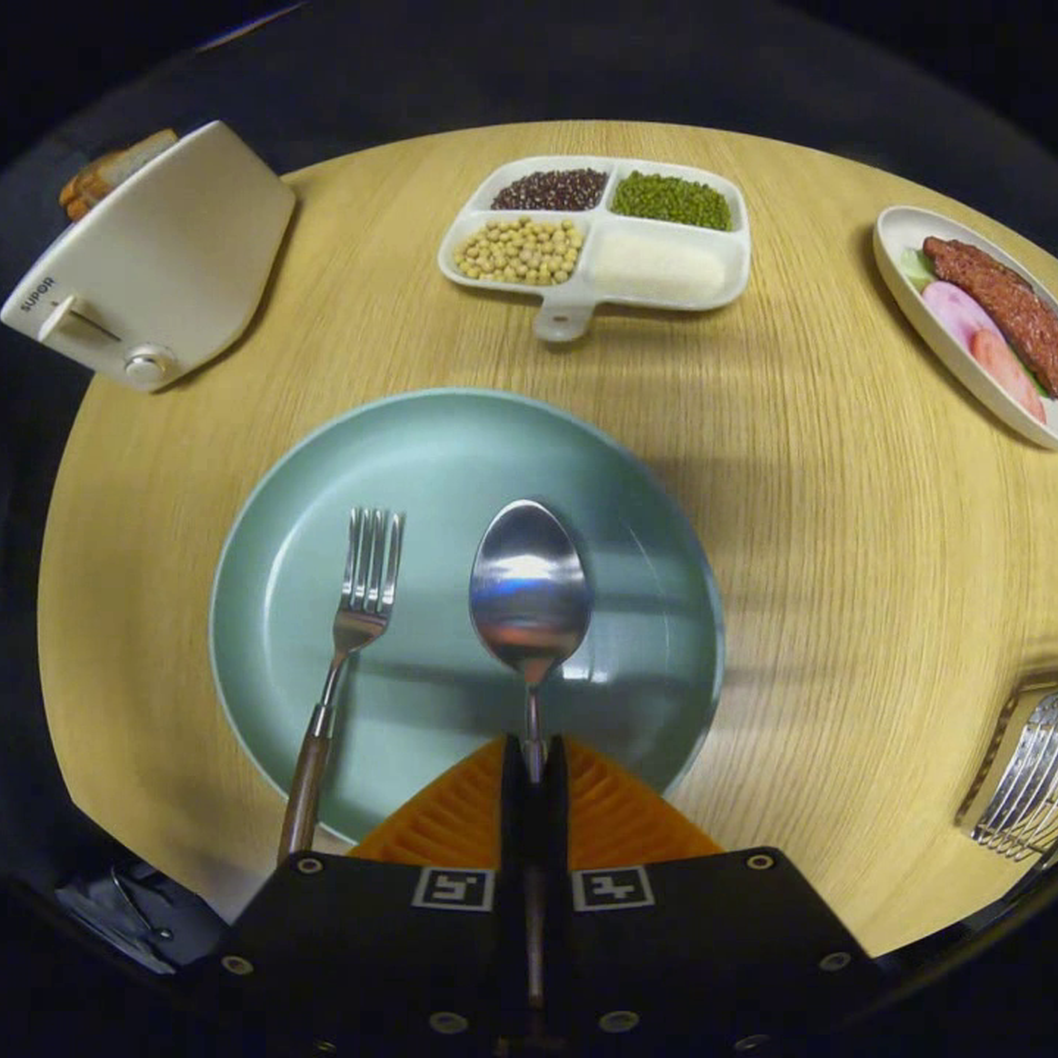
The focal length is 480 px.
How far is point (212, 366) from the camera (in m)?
0.25
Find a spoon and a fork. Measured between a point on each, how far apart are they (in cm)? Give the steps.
Spoon: at (528, 597), depth ≈ 16.8 cm
Fork: at (371, 570), depth ≈ 19.2 cm
Difference in the image plane ≈ 6.6 cm
Depth difference = 19.2 − 16.8 = 2.4 cm
Total distance = √(difference in the image plane² + depth difference²) = √(6.6² + 2.4²) = 7.0 cm
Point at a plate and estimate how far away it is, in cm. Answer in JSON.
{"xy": [437, 453], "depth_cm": 19.2}
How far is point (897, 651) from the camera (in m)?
0.16
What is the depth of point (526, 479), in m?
0.18
